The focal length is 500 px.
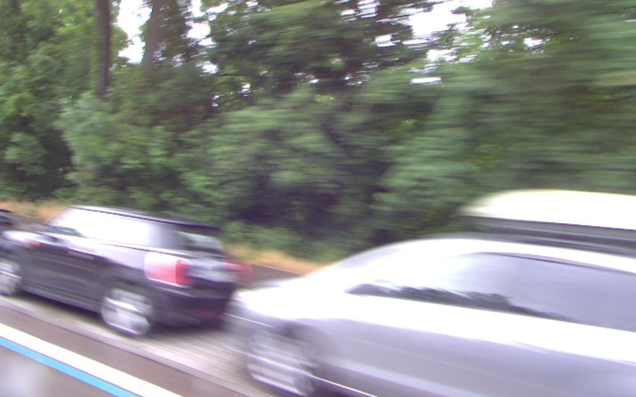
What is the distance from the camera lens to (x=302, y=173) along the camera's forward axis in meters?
12.1

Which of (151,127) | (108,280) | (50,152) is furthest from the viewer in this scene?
(50,152)

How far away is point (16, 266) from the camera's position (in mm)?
6520

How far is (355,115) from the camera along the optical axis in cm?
1173

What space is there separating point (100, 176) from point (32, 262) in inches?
466

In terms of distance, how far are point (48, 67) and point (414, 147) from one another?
48.8 feet

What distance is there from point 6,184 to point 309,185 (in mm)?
17563

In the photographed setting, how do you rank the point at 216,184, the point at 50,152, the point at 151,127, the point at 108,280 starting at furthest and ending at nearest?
the point at 50,152 > the point at 151,127 > the point at 216,184 > the point at 108,280

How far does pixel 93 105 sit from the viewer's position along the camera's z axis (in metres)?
14.7

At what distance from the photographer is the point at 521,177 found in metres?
8.57

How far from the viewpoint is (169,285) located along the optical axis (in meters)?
5.44

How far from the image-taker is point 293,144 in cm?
1114

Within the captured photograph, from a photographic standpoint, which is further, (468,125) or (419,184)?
(419,184)

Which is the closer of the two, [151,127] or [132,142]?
[132,142]

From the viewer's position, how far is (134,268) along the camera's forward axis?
5459 millimetres

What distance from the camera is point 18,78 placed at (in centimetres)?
1751

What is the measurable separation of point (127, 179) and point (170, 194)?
1400 mm

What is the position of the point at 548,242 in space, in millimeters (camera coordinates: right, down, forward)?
(1722, 316, 3753)

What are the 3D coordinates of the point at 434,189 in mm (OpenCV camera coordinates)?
(2295, -168, 9859)

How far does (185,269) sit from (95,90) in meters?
14.9

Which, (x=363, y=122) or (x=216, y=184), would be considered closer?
(x=363, y=122)

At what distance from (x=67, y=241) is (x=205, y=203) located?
32.8 feet

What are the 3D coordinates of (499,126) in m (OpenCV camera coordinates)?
(3.08, -1.18, 8.58)
